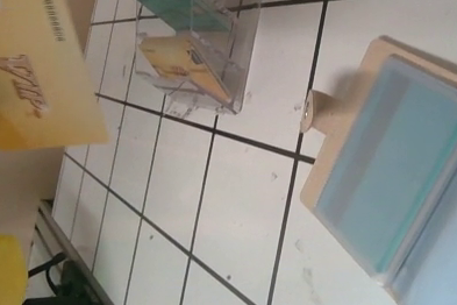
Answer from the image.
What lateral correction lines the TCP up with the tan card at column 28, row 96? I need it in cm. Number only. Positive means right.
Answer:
-9.0
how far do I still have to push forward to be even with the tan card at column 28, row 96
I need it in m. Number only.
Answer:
0.100
